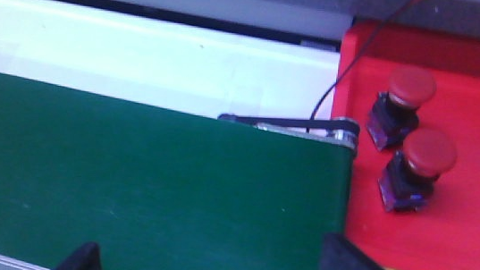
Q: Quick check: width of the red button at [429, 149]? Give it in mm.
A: About 37 millimeters
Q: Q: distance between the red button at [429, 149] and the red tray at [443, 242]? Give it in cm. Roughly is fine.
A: About 9 centimeters
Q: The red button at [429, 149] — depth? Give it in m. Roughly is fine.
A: About 0.33 meters
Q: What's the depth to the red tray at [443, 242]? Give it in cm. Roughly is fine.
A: About 37 centimeters
